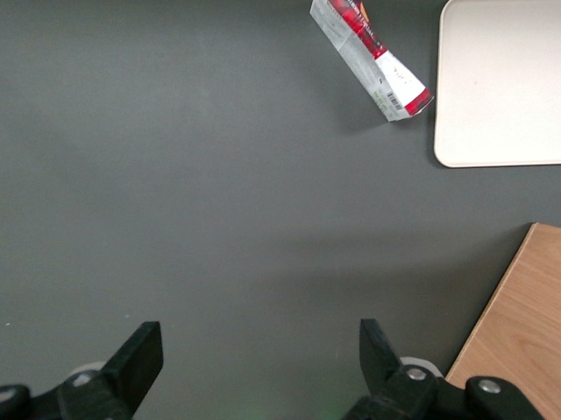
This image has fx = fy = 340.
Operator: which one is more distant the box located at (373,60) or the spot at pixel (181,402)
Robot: the spot at pixel (181,402)
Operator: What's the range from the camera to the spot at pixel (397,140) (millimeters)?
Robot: 567 millimeters
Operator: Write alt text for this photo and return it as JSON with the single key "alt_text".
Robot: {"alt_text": "Overhead view of a grey surface with a red and white package, a pale tray and a wooden board near black gripper fingers"}
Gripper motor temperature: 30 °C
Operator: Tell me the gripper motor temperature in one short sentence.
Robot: The gripper motor temperature is 30 °C.
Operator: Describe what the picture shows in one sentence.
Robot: A black two-fingered gripper is above a grey surface with a red and white package at the top, a pale rounded-corner tray at the upper right and a light brown wooden panel at the lower right.
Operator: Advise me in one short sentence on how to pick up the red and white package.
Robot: Grip it gently across its narrow sides so that the packaging isn't crushed.
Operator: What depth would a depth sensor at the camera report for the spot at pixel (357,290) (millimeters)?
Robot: 613 millimeters
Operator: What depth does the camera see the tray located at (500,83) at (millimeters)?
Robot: 554 millimeters
